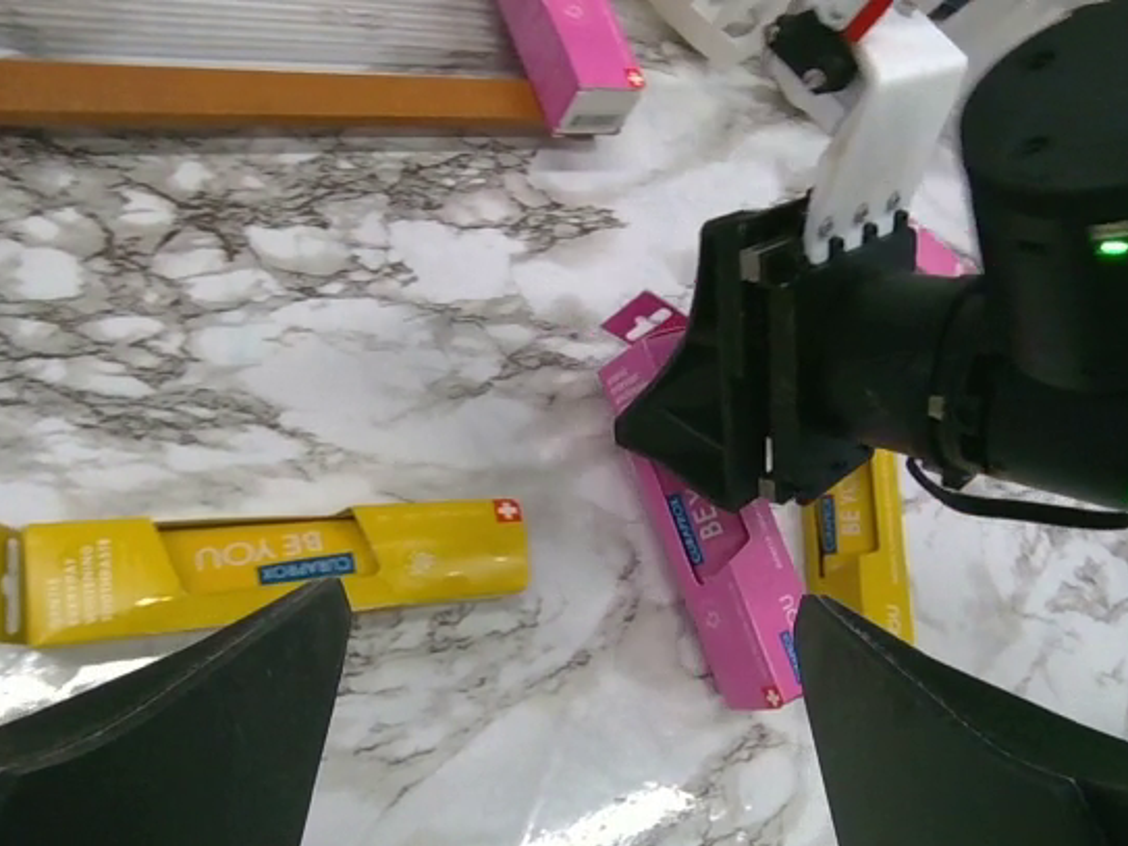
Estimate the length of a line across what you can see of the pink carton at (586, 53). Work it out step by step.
Real size ≈ 4.6 cm
Opposite edges: (530, 78), (624, 37)
Size in pixels = sqrt((624 - 530)^2 + (78 - 37)^2) = 103 px
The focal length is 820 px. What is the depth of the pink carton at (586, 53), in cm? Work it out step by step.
Distance from the camera = focal length * real size / size in pixels = 820 * 4.6 / 103 = 36.6 cm
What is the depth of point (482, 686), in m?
0.321
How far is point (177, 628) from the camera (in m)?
0.248
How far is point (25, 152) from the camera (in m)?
0.296
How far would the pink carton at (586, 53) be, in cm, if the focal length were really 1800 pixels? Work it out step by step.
Distance from the camera = focal length * real size / size in pixels = 1800 * 4.6 / 103 = 80.4 cm
